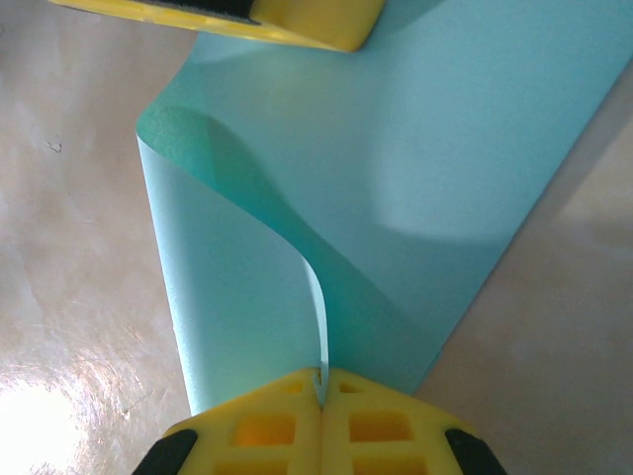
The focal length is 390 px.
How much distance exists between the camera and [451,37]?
0.082 meters

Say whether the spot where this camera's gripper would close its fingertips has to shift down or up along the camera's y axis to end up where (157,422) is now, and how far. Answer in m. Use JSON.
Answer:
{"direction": "down", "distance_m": 0.019}

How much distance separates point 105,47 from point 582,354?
0.155m

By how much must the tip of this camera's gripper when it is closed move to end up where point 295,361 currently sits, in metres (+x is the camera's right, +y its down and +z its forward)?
(-0.006, -0.006, 0.002)

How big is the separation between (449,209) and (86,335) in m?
0.122

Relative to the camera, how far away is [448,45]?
3.24 inches

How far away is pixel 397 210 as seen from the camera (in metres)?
0.086

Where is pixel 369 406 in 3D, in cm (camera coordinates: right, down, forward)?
(1.0, 3.1, 7.2)

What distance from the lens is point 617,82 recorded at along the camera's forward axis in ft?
0.232

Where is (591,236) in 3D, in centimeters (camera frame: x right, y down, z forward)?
(5.2, -0.1, 7.3)

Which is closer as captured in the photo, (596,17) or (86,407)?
(596,17)

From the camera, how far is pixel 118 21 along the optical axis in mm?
122

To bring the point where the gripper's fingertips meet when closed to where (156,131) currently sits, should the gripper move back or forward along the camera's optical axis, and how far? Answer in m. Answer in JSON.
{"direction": "forward", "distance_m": 0.020}

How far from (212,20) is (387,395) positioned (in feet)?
0.246

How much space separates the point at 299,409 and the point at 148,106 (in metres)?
0.097

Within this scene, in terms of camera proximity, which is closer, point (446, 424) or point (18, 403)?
point (446, 424)

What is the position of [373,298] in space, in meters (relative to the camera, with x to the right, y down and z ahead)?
(0.013, 0.013, 0.089)

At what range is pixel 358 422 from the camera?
0.071 meters

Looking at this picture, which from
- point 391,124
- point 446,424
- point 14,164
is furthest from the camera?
point 14,164

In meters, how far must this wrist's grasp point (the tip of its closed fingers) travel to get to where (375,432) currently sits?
0.023

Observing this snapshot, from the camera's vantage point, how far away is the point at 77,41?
0.130 meters

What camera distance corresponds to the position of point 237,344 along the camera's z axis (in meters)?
0.102

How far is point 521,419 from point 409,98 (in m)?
0.071

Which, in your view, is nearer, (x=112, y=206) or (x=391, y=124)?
(x=391, y=124)

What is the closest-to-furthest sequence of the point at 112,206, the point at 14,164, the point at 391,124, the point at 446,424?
the point at 446,424
the point at 391,124
the point at 112,206
the point at 14,164

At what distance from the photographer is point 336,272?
0.301ft

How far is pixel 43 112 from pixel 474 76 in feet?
0.471
